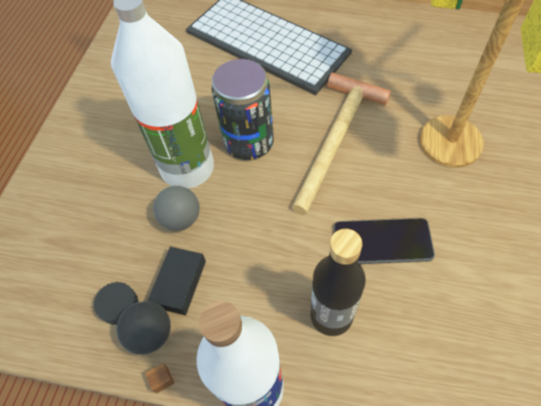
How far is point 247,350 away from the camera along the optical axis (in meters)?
0.401

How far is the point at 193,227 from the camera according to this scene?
73.1cm

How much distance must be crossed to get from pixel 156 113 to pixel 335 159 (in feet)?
1.006

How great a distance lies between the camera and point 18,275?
707 mm

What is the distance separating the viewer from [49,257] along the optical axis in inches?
28.31

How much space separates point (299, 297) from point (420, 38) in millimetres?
581

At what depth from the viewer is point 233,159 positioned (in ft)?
2.597

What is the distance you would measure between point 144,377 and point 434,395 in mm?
373

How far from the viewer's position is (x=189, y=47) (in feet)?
3.050

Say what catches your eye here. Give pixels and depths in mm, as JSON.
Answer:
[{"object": "ball", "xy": [176, 208], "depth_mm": 678}, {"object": "jar", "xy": [243, 109], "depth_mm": 675}, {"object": "bottle", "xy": [337, 285], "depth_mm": 497}]

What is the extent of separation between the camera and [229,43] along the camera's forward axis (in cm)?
90.7

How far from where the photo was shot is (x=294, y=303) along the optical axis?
662 millimetres

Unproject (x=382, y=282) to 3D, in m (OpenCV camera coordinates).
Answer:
(0.161, 0.114, 0.670)

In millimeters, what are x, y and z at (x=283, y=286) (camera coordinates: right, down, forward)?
(19, 119, 675)

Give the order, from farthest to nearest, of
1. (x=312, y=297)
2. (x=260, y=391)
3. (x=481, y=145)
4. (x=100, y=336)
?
(x=481, y=145), (x=100, y=336), (x=312, y=297), (x=260, y=391)

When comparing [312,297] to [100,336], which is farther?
[100,336]

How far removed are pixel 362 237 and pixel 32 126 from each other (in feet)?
5.000

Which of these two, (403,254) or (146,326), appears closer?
(146,326)
